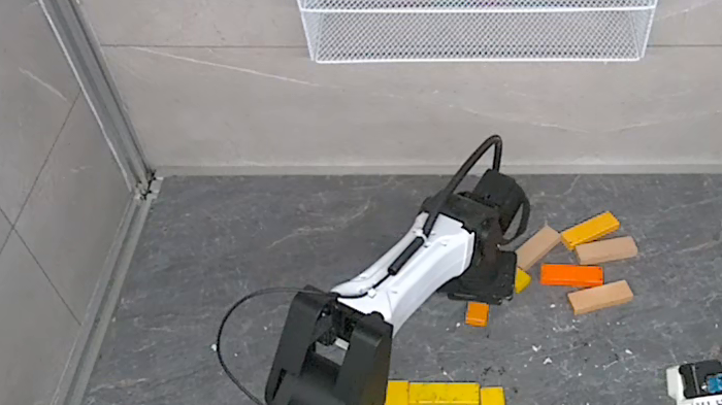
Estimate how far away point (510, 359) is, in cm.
101.0
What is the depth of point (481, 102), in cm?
116.5
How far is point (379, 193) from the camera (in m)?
1.206
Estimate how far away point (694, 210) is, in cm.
118.2
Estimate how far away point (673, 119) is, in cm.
119.0
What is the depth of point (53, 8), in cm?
99.3
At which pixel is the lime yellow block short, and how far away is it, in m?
(493, 400), 0.960 m
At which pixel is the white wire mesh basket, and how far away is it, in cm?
(362, 3), 89.8 cm
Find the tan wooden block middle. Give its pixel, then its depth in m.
(610, 248), 1.122 m
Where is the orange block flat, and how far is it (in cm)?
(548, 274), 109.0 cm
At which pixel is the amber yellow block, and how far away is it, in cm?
(599, 225), 115.4 cm
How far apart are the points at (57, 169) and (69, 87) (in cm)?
12.7
